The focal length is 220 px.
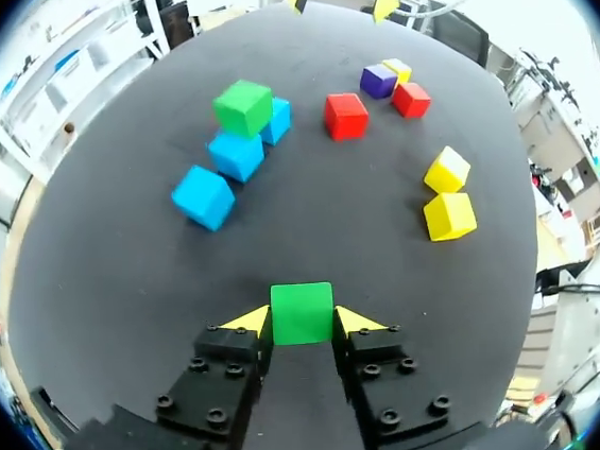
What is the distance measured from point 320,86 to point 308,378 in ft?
0.937

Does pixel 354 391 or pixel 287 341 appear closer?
pixel 354 391

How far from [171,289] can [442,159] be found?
0.781 ft

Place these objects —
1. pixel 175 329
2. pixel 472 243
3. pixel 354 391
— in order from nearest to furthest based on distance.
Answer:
pixel 354 391 → pixel 175 329 → pixel 472 243

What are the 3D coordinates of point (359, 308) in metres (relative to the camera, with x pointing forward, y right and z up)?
(0.142, 0.041, -0.057)

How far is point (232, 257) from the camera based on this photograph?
0.154 m

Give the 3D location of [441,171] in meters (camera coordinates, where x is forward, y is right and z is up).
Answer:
(0.157, 0.118, 0.045)

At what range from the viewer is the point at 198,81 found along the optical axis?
0.235 m

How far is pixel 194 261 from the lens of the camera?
0.498 ft

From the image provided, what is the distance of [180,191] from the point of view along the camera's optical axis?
0.138 metres

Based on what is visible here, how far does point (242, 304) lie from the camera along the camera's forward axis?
0.142 metres

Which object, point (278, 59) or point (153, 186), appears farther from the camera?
point (278, 59)

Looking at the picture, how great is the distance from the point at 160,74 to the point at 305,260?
372 mm

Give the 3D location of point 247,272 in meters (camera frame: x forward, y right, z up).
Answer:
(0.150, -0.036, -0.033)

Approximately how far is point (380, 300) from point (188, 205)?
0.147m

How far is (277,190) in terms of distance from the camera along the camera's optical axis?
0.174 metres

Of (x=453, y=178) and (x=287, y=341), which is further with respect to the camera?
(x=453, y=178)

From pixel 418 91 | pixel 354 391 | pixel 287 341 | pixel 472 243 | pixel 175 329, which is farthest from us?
pixel 418 91

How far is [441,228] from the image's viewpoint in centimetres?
14.6

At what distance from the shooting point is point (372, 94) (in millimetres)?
222

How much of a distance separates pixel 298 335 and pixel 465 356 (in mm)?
151

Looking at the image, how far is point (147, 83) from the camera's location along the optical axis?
246 mm

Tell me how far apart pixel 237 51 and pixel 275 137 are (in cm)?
23.2
